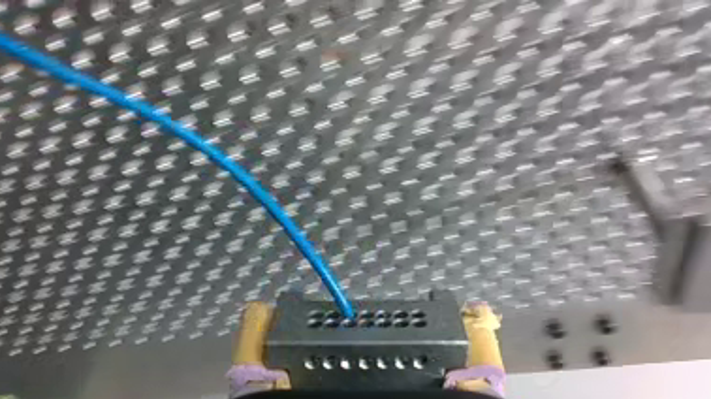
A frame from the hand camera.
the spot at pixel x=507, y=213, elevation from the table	0.0 cm
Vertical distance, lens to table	25.9 cm
